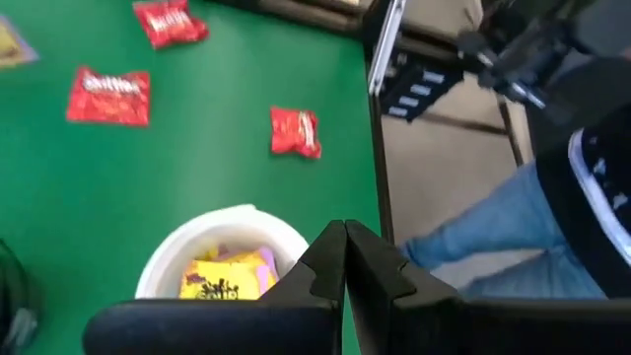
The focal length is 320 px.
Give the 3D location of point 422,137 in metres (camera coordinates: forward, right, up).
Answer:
(1.673, 0.549, 0.223)

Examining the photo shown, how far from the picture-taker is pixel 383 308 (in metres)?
0.06

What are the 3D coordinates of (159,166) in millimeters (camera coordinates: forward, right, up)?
(376, -187, 17)

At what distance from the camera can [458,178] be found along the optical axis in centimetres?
166.1

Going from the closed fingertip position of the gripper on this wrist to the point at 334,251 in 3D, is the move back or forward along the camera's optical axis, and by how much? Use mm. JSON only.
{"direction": "back", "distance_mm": 30}

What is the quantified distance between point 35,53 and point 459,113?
188.4cm

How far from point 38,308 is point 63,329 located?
0.03 meters

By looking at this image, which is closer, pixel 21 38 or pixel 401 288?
pixel 401 288

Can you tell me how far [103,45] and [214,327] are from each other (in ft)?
1.60

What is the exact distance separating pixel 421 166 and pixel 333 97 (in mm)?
1209

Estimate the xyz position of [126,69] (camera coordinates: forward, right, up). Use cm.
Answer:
(40.2, -24.3, 14.0)

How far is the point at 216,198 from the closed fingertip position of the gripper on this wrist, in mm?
305

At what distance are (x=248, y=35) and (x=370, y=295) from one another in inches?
19.44

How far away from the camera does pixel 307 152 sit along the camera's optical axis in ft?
1.43

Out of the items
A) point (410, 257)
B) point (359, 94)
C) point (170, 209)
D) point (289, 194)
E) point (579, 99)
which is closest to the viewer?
point (170, 209)

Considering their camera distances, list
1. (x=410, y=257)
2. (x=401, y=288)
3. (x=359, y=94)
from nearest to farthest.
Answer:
(x=401, y=288)
(x=359, y=94)
(x=410, y=257)

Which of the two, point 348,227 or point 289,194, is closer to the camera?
point 348,227

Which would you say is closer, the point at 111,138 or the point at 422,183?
the point at 111,138

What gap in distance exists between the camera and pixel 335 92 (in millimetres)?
504

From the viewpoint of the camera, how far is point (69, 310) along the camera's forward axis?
30.1 cm

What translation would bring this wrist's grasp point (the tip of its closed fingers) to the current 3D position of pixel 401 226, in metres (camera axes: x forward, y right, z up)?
(1.328, 0.368, -0.189)

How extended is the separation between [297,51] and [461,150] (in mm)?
1486

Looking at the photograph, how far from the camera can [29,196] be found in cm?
32.2

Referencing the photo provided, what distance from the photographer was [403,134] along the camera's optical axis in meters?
1.63

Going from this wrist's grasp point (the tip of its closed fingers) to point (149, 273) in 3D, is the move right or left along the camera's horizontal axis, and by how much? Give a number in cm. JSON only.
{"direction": "left", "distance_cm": 13.8}

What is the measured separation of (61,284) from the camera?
0.31 m

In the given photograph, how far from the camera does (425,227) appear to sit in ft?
4.86
